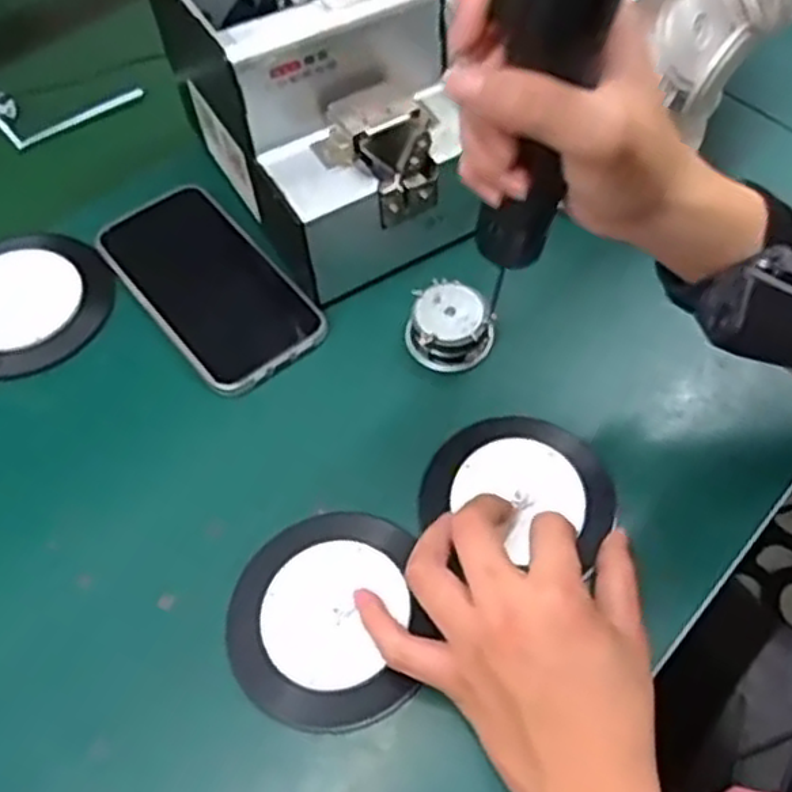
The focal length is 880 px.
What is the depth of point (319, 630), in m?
0.41
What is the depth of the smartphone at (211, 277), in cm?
52.0
